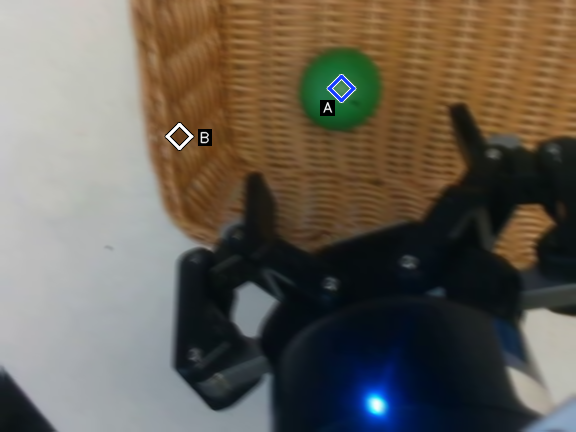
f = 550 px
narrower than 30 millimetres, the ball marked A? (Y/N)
N
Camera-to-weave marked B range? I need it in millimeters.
approx. 305 millimetres
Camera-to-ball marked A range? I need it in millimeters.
approx. 276 millimetres
